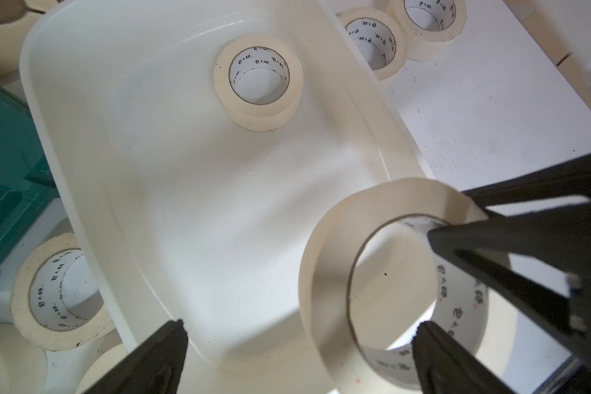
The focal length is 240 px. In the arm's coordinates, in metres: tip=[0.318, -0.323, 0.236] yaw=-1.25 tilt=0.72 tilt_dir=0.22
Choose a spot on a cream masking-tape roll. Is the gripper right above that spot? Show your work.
Cream masking-tape roll: pixel (258, 68)
Where the gripper would land: (285, 283)
Error right in the picture ≈ -0.045 m
Error up in the picture ≈ 0.287 m
Picture right, in the arm's axes = (cos(yaw), sin(yaw)) = (cos(-1.25), sin(-1.25)) = (0.315, -0.949)
Picture up, in the arm's axes = (-sin(yaw), cos(yaw)) = (0.949, 0.315)
Move = error right × picture right + error up × picture up = -0.045 × (0.315, -0.949) + 0.287 × (0.949, 0.315) = (0.258, 0.133) m
Target = tip + move = (0.318, -0.323) + (0.258, 0.133) = (0.576, -0.190) m
Distance to move = √(0.258² + 0.133²) = 0.290 m
Lined up (within 0.02 m)? 0.290 ≥ 0.02, so no
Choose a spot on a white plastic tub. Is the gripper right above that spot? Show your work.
White plastic tub: pixel (196, 201)
Where the gripper would land: (285, 283)
Error right in the picture ≈ -0.119 m
Error up in the picture ≈ 0.099 m
Picture right, in the arm's axes = (cos(yaw), sin(yaw)) = (cos(-1.25), sin(-1.25)) = (0.315, -0.949)
Picture up, in the arm's axes = (-sin(yaw), cos(yaw)) = (0.949, 0.315)
Move = error right × picture right + error up × picture up = -0.119 × (0.315, -0.949) + 0.099 × (0.949, 0.315) = (0.056, 0.144) m
Target = tip + move = (0.318, -0.323) + (0.056, 0.144) = (0.374, -0.179) m
Distance to move = √(0.056² + 0.144²) = 0.155 m
Lined up (within 0.02 m)? 0.155 ≥ 0.02, so no
